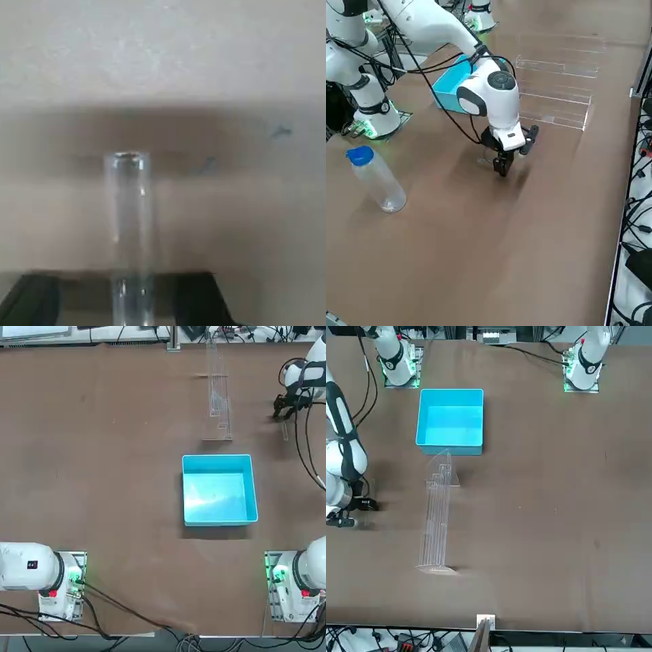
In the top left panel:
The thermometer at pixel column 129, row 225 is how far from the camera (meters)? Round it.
0.15 m.
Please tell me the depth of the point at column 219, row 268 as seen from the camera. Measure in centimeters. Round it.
16 cm.
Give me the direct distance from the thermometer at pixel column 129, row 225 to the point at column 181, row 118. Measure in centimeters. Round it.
5 cm.
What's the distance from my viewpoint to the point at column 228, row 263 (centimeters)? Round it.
16 cm.
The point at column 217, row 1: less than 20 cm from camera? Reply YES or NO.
YES.
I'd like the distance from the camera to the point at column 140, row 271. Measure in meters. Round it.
0.16 m.
